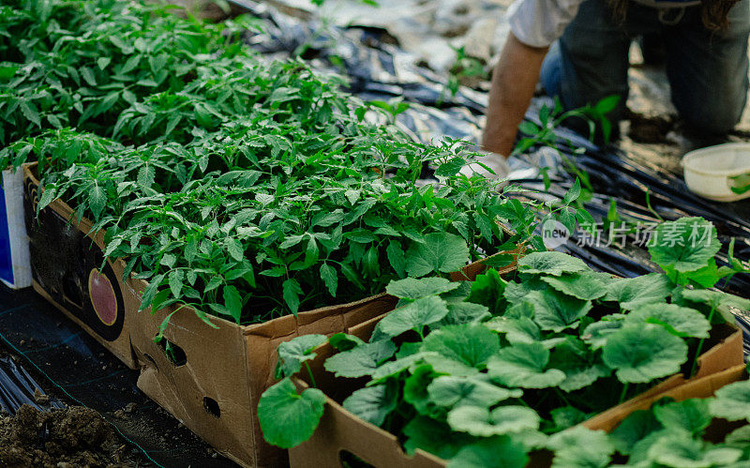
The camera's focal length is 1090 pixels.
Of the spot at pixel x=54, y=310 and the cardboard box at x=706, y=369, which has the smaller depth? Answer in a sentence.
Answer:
Of the spot at pixel x=54, y=310 and the cardboard box at x=706, y=369, nearest the camera position is the cardboard box at x=706, y=369.
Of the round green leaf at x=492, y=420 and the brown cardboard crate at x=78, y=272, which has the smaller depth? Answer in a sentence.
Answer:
Of the round green leaf at x=492, y=420 and the brown cardboard crate at x=78, y=272, nearest the camera position is the round green leaf.
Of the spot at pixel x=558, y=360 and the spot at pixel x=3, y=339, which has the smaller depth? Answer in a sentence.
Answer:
Of the spot at pixel x=558, y=360 and the spot at pixel x=3, y=339, nearest the camera position is the spot at pixel x=558, y=360.
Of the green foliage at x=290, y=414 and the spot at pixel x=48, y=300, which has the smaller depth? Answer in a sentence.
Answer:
Of the green foliage at x=290, y=414 and the spot at pixel x=48, y=300, nearest the camera position is the green foliage at x=290, y=414.
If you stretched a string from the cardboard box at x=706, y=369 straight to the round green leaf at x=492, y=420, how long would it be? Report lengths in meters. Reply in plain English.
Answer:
Straight-line distance, the cardboard box at x=706, y=369 to the round green leaf at x=492, y=420: 0.33 meters.
